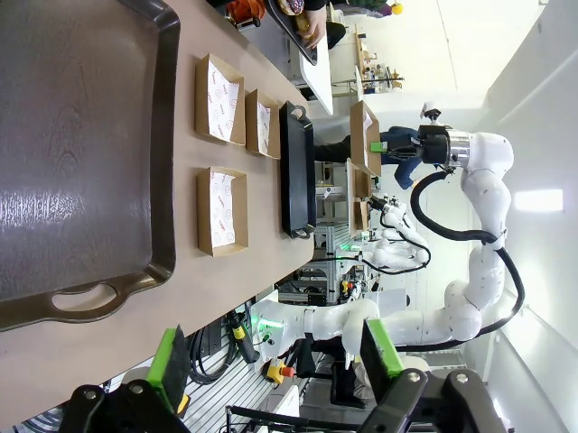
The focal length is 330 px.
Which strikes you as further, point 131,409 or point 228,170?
point 228,170

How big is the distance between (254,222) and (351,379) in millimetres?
2874

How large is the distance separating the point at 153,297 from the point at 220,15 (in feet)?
1.758

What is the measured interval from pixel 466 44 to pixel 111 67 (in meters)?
4.713

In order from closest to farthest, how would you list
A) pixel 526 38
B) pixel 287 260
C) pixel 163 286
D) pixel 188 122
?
pixel 163 286 → pixel 188 122 → pixel 287 260 → pixel 526 38

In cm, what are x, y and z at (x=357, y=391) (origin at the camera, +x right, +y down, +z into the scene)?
(69.3, 172.4, 294.0)

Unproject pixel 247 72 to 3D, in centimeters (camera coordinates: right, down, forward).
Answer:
(-9.0, -33.1, 67.6)

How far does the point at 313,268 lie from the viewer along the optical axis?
254.6 cm

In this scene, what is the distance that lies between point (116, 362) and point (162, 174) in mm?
245

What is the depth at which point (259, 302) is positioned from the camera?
106.2cm

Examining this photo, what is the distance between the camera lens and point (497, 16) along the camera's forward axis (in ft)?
10.563

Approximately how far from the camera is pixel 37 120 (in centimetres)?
23.4

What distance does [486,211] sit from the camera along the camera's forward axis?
62.9cm

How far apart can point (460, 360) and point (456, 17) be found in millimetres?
5029

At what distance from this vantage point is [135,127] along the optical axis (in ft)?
1.210

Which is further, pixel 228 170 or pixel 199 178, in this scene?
pixel 228 170

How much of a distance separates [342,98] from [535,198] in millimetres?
2557

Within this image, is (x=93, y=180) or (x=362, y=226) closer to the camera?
(x=93, y=180)

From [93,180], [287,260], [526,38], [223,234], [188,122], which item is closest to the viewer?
[93,180]

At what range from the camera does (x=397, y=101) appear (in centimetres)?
373.9

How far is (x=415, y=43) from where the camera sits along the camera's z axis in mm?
3832

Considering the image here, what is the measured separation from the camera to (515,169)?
2.695m

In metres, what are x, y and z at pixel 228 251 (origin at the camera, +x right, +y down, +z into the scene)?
(-0.107, 0.055, 0.582)
